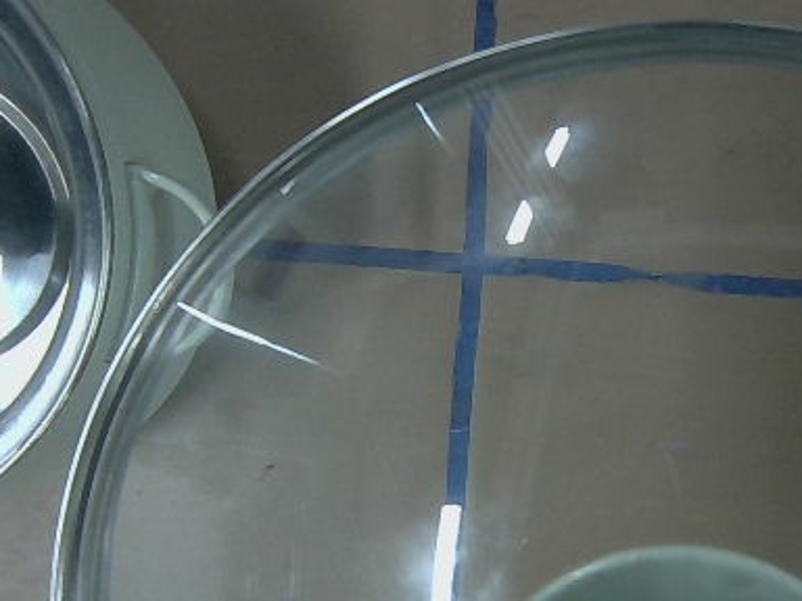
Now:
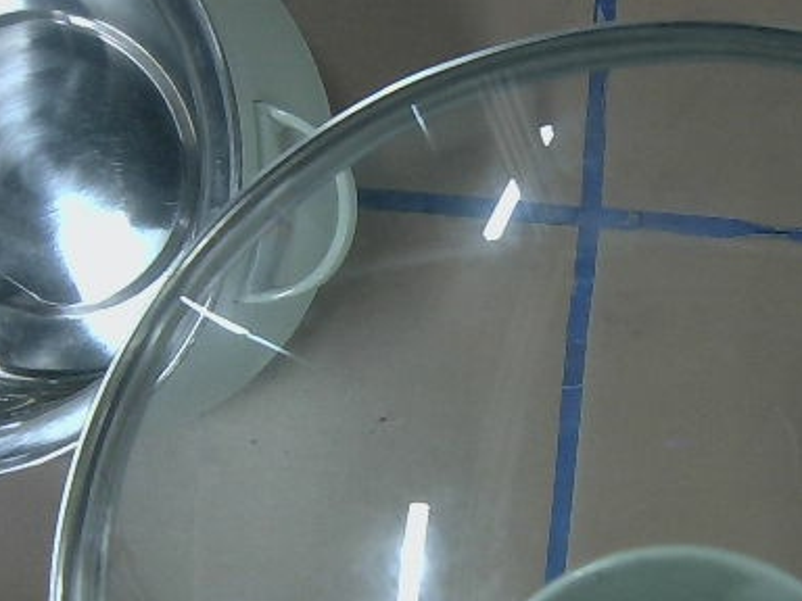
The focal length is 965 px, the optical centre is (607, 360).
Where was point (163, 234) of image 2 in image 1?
[37, 287]
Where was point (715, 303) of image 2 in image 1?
[597, 345]
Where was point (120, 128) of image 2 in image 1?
out of view
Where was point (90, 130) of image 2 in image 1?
out of view
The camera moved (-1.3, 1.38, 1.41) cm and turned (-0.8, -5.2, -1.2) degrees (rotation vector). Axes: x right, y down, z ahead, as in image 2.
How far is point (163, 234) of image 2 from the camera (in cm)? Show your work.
Same point in image 1: (37, 287)
Lens distortion: small
With the camera's turn undone = (37, 287) rotated by (0.8, 5.2, 1.2) degrees = (151, 267)
Parallax in y = 267 - 234 = 33 px
Pixels from centre = 267 - 360 = -93 px
Depth = (focal length × move down - pixels from centre × move ahead) / parallax = (965 × 1.38 - (-93) × 1.41) / 33 = (1331.7 - (-131.13)) / 33 = 1462.83 / 33 = 44.3 cm
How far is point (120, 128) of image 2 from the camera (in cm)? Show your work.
Same point in image 1: out of view, so can't triangulate
Depth ≈ 42.7 cm
